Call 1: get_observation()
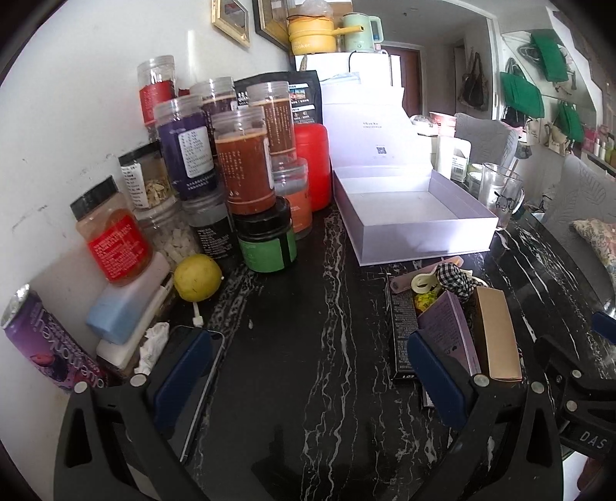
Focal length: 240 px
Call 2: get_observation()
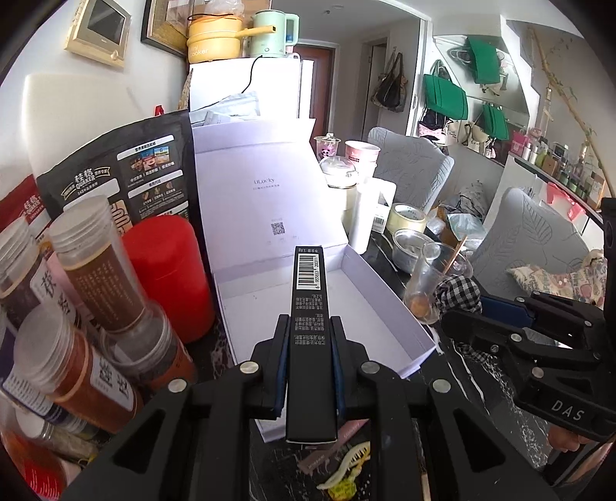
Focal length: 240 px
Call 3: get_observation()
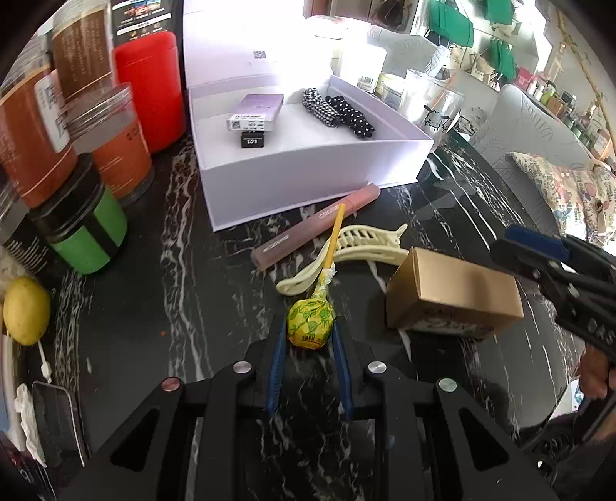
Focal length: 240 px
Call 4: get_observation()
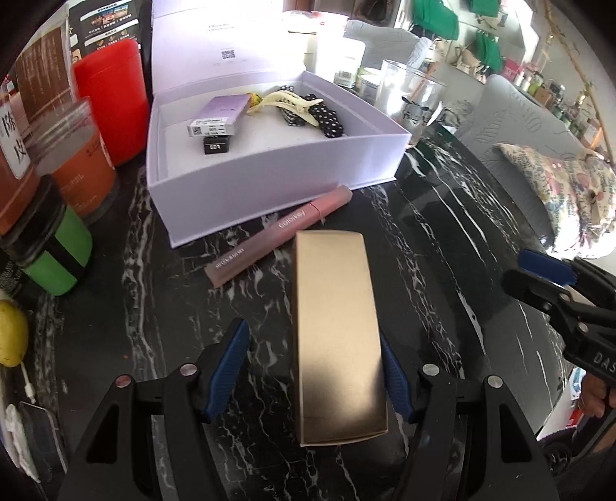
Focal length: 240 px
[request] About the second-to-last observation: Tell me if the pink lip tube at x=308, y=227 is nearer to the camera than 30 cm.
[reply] Yes.
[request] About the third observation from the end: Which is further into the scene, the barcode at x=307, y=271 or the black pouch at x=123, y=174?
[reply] The black pouch.
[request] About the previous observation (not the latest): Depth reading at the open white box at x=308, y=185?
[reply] 18.0 cm.
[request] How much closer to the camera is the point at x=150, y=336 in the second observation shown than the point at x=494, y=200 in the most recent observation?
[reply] 8.6 cm.
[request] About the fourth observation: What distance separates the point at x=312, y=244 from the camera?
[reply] 11.7 cm.
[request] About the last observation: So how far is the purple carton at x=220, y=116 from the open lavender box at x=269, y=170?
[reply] 11.6 cm.
